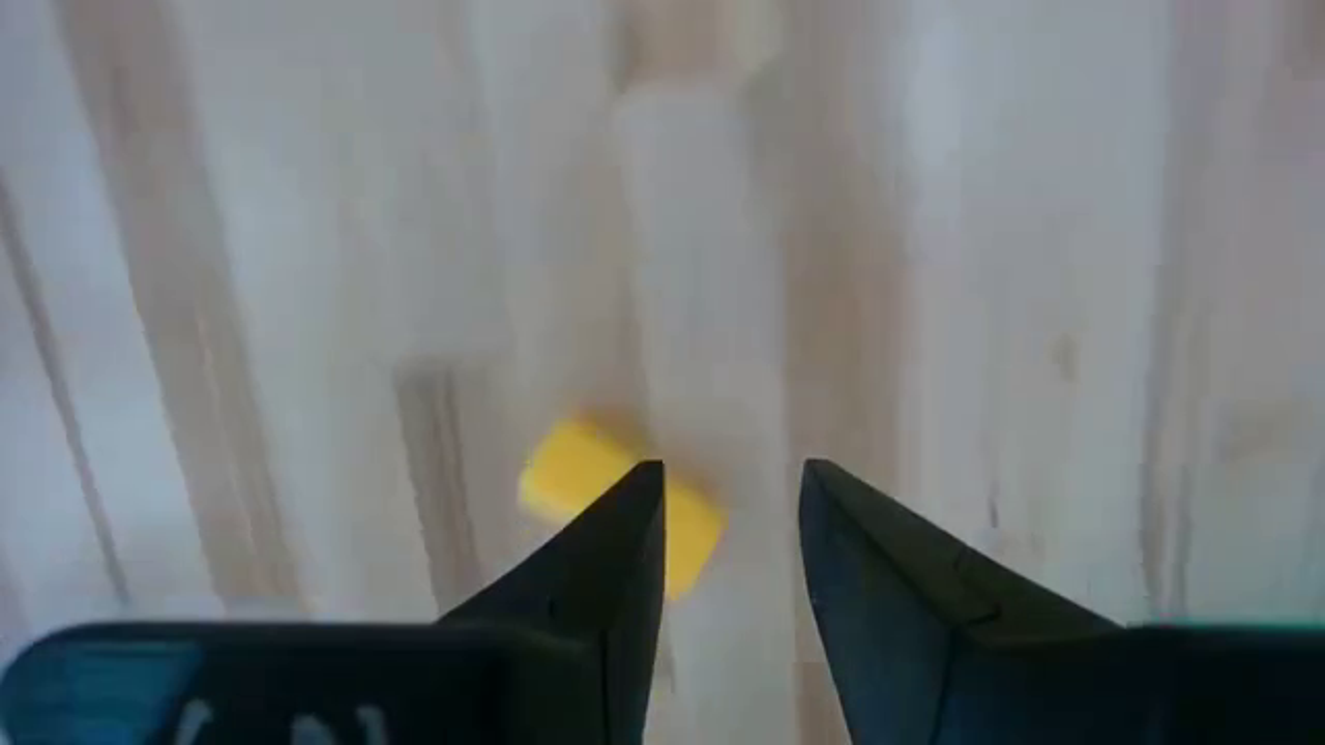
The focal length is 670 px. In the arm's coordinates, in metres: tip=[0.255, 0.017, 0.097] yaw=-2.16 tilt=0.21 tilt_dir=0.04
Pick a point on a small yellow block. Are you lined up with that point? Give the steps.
Small yellow block: pixel (582, 462)
Going straight down, the gripper lands at: (744, 368)
Gap right in the picture ≈ -0.051 m
Gap up in the picture ≈ -0.029 m
Picture right, in the arm's axes = (cos(yaw), sin(yaw)) = (cos(-2.16), sin(-2.16)) = (-0.556, -0.831)
Picture up, in the arm's axes = (-sin(yaw), cos(yaw)) = (0.831, -0.556)
Move = gap right × picture right + gap up × picture up = -0.051 × (-0.556, -0.831) + (-0.029) × (0.831, -0.556) = (0.004, 0.059) m
Goal = tip + move = (0.255, 0.017) + (0.004, 0.059) = (0.259, 0.076) m
Length of the move = √(0.004² + 0.059²) = 0.059 m
Lined up (within 0.02 m)? 0.059 ≥ 0.02, so no
